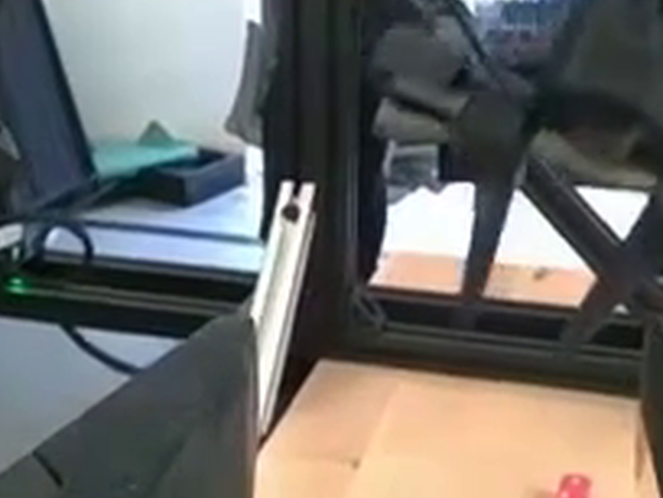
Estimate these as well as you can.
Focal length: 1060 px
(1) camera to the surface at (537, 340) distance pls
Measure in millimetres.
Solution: Estimated at 620 millimetres.
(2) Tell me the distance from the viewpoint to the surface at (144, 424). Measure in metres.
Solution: It's 0.081 metres away.
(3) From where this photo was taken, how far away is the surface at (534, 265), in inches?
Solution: Roughly 29.5 inches.
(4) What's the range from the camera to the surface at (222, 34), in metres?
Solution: Depth: 3.426 metres.
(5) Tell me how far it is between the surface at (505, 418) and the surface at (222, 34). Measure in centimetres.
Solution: 299.9 centimetres or so.
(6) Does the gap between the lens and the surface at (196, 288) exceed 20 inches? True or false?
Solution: True.
